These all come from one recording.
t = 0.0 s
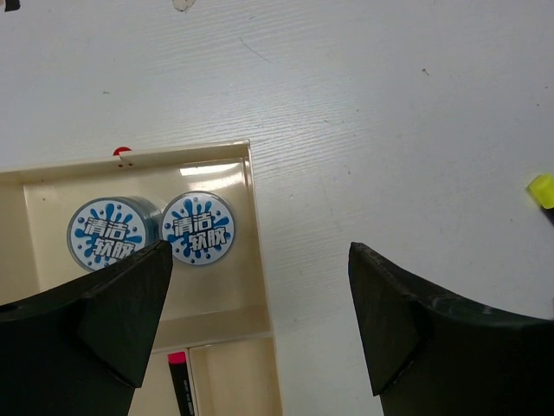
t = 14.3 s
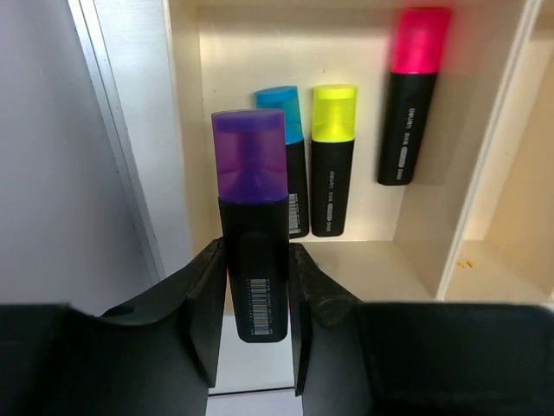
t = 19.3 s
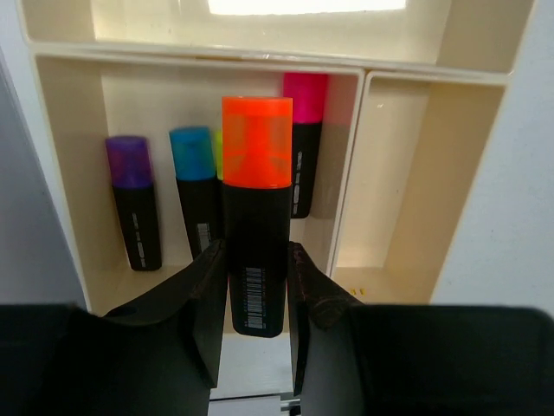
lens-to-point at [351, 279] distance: 279 mm.
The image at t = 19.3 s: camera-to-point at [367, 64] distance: 157 mm.
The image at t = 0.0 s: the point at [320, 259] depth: 368 mm.
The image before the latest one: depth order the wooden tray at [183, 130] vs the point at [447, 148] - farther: The point at [447, 148].
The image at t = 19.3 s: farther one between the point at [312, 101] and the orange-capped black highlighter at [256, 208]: The point at [312, 101].
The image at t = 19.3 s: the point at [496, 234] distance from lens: 294 mm.
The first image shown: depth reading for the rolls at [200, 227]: 278 mm.
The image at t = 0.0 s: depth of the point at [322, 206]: 365 mm.
